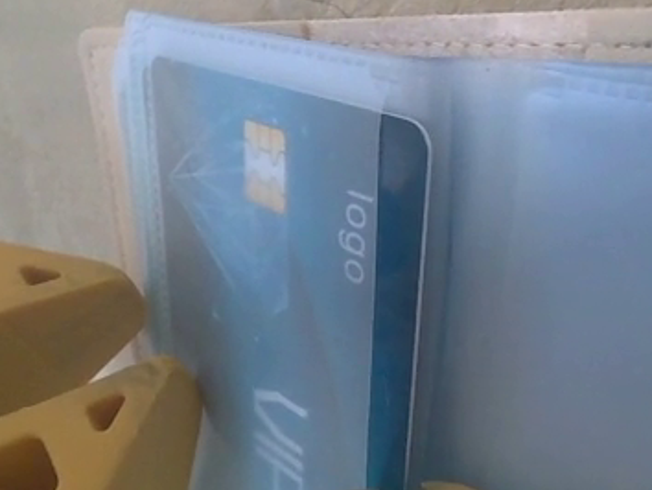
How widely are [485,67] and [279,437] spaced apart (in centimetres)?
6.8

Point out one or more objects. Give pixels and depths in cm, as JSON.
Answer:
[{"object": "blue card", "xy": [282, 325], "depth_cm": 11.0}]

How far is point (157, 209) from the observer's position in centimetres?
13.5

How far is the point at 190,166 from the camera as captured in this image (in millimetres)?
122

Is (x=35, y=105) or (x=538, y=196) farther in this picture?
(x=35, y=105)

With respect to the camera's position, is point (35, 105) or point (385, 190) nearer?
point (385, 190)

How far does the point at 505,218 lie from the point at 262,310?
0.153ft

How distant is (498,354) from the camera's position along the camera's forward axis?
0.085 m

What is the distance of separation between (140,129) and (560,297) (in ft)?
0.282

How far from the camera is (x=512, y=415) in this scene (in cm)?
8.5

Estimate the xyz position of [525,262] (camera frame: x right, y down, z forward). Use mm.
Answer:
(22, 2, 79)

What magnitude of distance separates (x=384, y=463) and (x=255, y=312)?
32 mm

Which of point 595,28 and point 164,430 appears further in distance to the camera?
point 164,430

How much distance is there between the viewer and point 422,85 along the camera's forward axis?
0.275ft

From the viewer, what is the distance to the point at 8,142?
219 mm

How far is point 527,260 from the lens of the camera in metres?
0.079

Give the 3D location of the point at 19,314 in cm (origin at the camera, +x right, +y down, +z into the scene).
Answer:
(-4.9, 1.1, 12.3)

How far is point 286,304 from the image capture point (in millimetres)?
108
